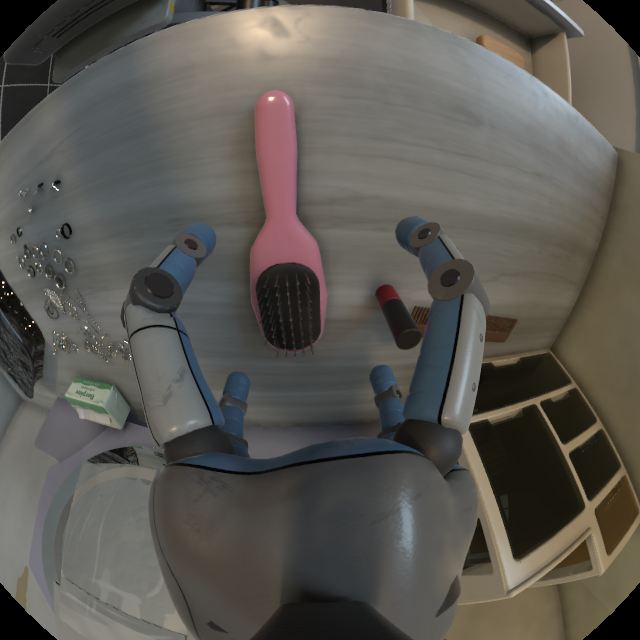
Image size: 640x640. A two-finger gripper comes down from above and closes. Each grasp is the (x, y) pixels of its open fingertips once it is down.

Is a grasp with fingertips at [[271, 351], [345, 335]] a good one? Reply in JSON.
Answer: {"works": false, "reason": "slips"}

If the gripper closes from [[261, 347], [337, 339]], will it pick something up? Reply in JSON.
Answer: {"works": false, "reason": "off_balance"}

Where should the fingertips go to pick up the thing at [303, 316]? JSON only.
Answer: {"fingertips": [[242, 256], [335, 269]]}

